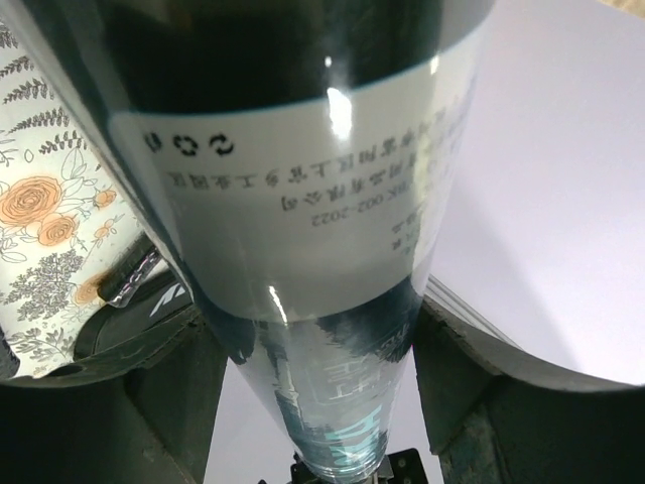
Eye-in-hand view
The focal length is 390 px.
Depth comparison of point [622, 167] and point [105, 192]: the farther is point [622, 167].
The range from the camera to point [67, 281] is 32.9 centimeters.
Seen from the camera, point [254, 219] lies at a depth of 6.8 centimeters.
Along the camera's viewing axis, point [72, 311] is 36.5 centimeters out.
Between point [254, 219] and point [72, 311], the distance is 37.8 centimeters.
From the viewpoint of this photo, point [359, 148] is 6.2 centimeters away.
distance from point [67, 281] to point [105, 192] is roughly 9.6 centimeters
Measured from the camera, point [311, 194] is 6.5 centimeters away.
